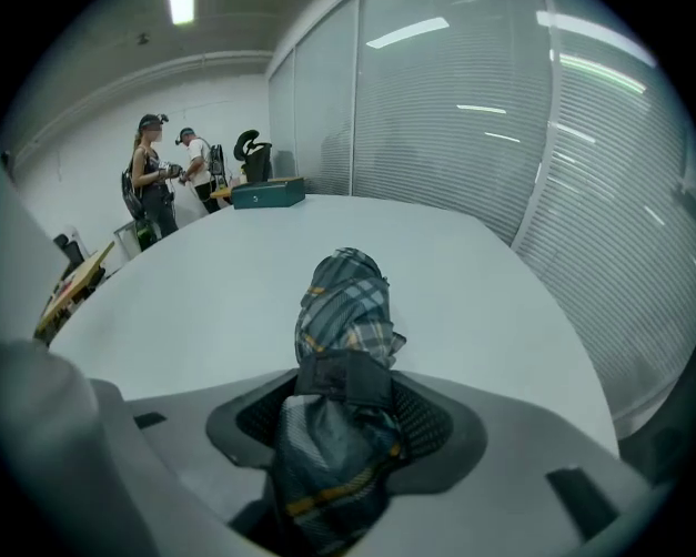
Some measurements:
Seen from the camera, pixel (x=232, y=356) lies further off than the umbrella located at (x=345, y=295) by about 0.021 m.
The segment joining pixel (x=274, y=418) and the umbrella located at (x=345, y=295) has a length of 0.082 m.
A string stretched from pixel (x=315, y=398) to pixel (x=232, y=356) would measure 0.102 m.
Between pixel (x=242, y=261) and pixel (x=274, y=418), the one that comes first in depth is pixel (x=274, y=418).
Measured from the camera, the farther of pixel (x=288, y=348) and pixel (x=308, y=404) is pixel (x=288, y=348).
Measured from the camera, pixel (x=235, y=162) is 2.093 m away.
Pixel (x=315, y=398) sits 0.072 m from the camera.
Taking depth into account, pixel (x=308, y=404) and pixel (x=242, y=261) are 0.252 m apart.
